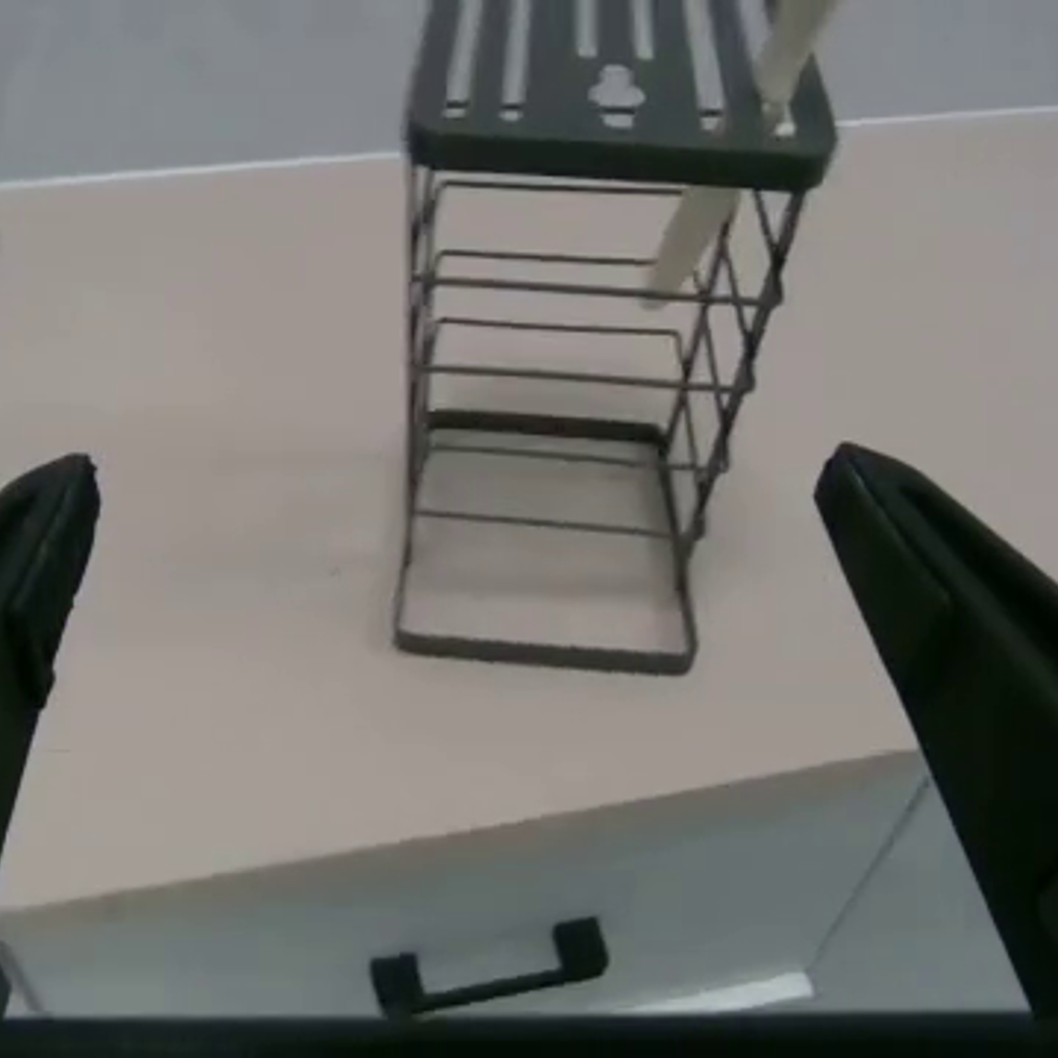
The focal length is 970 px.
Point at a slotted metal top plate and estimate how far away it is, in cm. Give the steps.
Pixel: (592, 89)
Edge pixels: (417, 75), (827, 99)
Size in the image = sqrt((827 - 417)^2 + (99 - 75)^2) = 411 px
Actual size: about 11.0 cm
Distance = focal length * actual size / size in the image = 970 * 11.0 / 411 = 26.0 cm
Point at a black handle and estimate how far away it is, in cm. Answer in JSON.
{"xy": [580, 941], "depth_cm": 40.9}
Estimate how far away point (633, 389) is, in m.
0.50
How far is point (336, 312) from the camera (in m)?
0.55
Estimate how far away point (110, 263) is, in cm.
59.9
